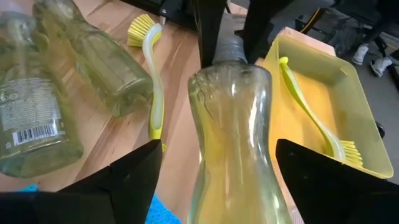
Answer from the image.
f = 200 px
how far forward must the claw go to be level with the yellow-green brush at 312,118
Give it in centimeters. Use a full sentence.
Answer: The yellow-green brush at 312,118 lies ahead of the gripper tips, along the gripper axis, by 25.0 cm.
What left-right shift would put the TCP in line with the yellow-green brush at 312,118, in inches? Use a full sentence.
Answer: The lateral shift required before the jaws line up with the yellow-green brush at 312,118 is 7.5 in to the right.
